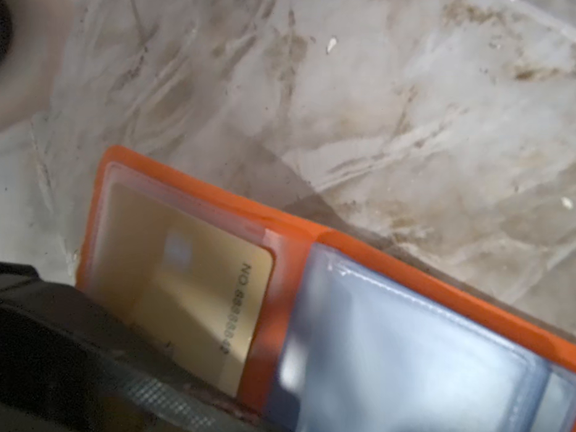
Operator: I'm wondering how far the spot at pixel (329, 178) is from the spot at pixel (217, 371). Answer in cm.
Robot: Just about 5.8 cm.
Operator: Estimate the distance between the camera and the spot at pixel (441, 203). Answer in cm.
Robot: Depth: 9.5 cm.
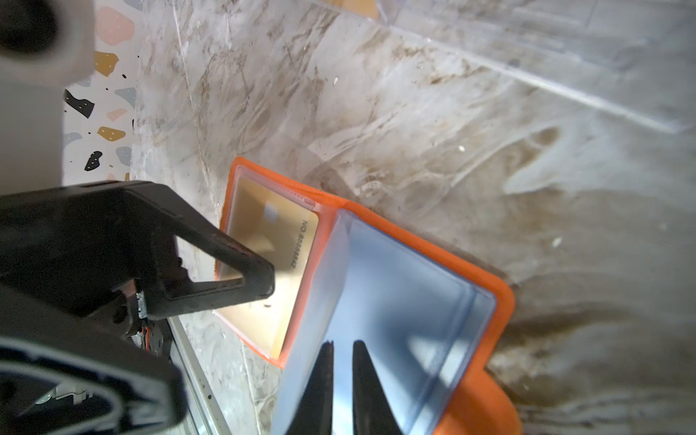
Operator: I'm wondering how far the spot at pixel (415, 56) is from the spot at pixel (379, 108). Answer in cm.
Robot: Just about 2.4 cm.
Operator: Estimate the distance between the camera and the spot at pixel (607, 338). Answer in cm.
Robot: Depth: 6.6 cm.
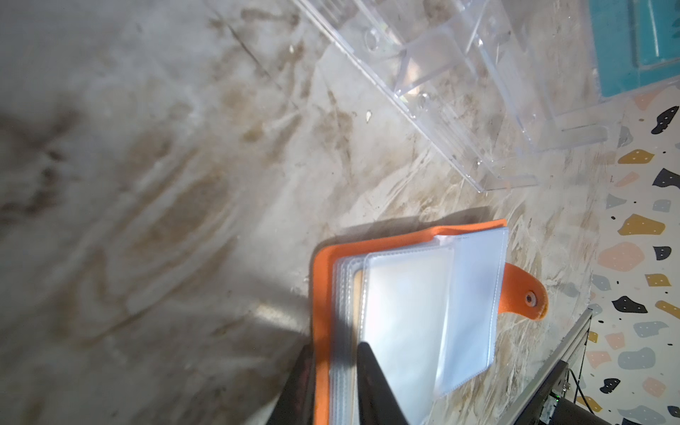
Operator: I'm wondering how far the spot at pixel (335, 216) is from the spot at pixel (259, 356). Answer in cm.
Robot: Just about 5.5 cm.
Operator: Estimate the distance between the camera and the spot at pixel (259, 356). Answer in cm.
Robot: Depth: 8.6 cm.
